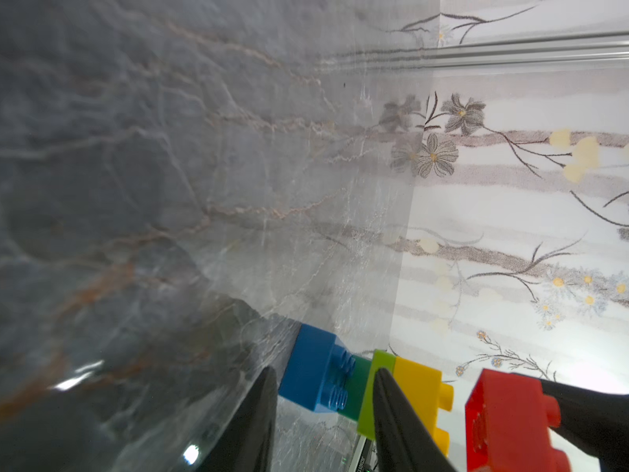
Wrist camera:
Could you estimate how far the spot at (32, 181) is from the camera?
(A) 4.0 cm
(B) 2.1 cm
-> (A) 4.0 cm
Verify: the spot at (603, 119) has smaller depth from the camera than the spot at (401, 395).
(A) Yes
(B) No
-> (B) No
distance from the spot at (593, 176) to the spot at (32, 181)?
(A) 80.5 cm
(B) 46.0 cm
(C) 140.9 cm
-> (A) 80.5 cm
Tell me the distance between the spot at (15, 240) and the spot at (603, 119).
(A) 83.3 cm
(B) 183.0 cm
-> (A) 83.3 cm
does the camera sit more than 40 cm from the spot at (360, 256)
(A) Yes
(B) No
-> (B) No
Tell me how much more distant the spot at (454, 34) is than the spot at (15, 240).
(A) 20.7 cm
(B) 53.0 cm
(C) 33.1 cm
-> (B) 53.0 cm
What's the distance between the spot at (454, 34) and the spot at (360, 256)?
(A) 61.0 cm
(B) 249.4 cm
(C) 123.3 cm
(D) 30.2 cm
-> (A) 61.0 cm
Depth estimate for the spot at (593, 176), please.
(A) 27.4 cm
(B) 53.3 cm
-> (B) 53.3 cm
